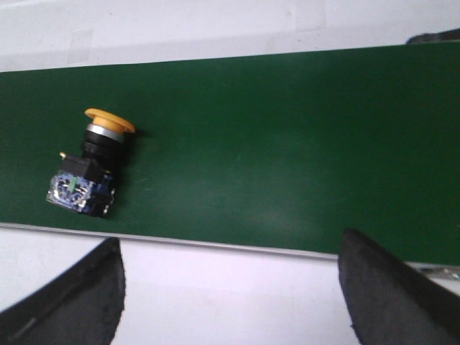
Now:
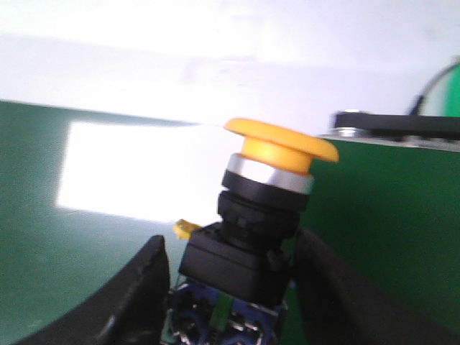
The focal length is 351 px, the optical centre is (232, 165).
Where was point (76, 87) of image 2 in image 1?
hidden
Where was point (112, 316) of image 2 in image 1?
on the gripper
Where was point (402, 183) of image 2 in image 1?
out of view
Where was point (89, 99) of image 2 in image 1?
hidden
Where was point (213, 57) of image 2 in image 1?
[298, 26]
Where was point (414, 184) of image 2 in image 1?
out of view
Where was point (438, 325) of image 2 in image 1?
on the gripper
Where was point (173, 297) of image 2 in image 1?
on the gripper
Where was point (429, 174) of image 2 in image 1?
out of view
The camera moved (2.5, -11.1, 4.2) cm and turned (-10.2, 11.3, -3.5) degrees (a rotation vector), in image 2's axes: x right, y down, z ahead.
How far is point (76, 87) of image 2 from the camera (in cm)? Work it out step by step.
Same point in image 1: hidden, so can't triangulate
Depth by eye ≈ 29.3 cm
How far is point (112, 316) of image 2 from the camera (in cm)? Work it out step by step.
Same point in image 1: it moves with the camera, so can't triangulate
Depth by eye ≈ 7.1 cm
